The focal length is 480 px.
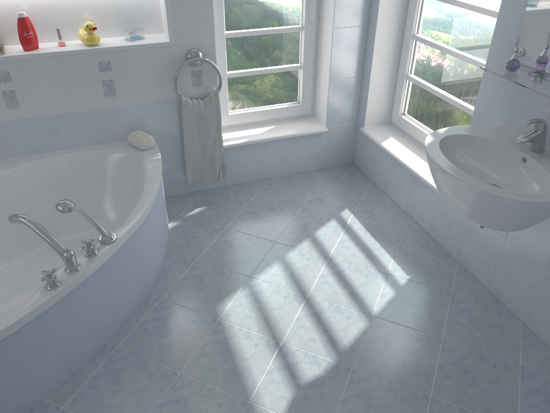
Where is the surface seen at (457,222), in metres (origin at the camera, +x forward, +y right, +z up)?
(2.61, 1.00, -0.09)

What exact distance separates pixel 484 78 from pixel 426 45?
0.76 meters

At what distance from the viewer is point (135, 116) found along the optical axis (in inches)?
112

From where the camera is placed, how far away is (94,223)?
205cm

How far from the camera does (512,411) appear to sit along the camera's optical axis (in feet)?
6.25

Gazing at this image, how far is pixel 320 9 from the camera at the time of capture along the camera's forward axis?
3.09m

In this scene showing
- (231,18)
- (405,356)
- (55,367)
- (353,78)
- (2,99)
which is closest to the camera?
(55,367)

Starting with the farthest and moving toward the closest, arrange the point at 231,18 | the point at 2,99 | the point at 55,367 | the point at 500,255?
the point at 231,18
the point at 2,99
the point at 500,255
the point at 55,367

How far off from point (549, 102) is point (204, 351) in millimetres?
1796

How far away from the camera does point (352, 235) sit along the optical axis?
9.38 ft

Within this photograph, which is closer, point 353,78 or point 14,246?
point 14,246

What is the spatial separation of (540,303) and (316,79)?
2008 millimetres

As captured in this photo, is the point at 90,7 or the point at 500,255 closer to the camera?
the point at 500,255

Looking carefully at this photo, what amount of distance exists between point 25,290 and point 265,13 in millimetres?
2114

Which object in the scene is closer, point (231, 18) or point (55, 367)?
point (55, 367)

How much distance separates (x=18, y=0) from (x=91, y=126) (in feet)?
2.38

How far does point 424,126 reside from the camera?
3.06m

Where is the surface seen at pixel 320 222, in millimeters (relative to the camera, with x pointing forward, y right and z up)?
(2967, 283, -102)

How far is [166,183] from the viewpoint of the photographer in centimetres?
315

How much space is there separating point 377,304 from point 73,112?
1.97m

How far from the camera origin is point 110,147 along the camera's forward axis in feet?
9.25

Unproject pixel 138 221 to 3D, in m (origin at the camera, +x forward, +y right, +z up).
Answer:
(2.22, -0.63, -0.07)

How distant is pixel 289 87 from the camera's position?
10.9 ft
